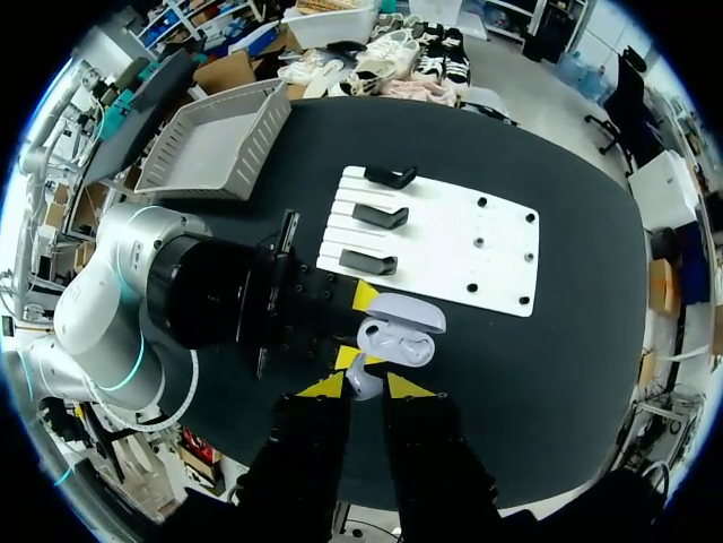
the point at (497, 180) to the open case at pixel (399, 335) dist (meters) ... 0.304
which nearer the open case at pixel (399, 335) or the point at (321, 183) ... open case at pixel (399, 335)
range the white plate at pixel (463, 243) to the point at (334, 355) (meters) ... 0.221
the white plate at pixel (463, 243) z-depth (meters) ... 0.287
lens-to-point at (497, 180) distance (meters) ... 0.299
